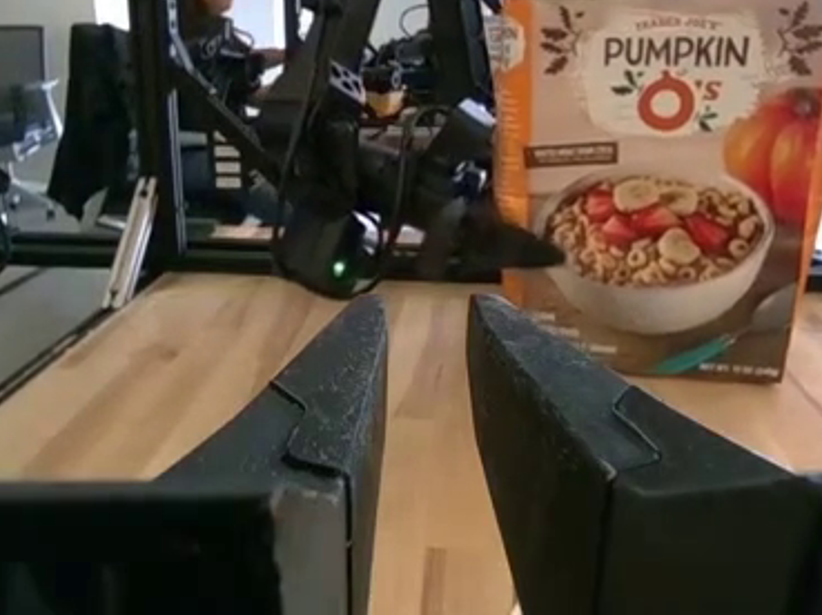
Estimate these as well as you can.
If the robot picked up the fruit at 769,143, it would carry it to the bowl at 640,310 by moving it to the left in the frame.
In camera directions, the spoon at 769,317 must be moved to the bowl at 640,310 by 0.086 meters left, 0.003 meters up and 0.018 meters forward.
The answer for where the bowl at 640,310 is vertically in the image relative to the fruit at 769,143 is down.
